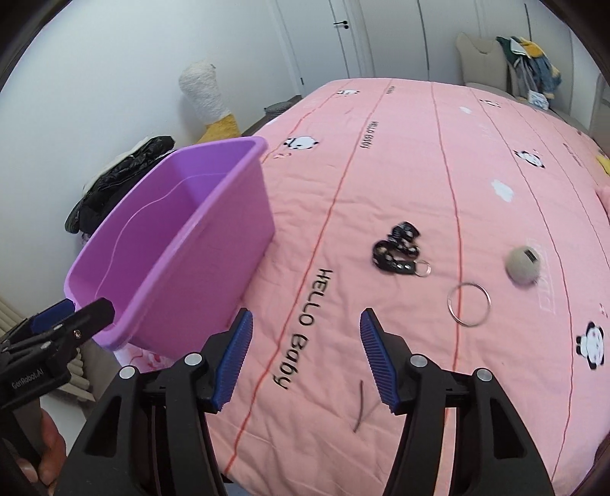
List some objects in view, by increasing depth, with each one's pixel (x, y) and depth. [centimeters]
1. purple plastic bin: [175, 260], 20.5 cm
2. black beaded keychain: [402, 236], 36.1 cm

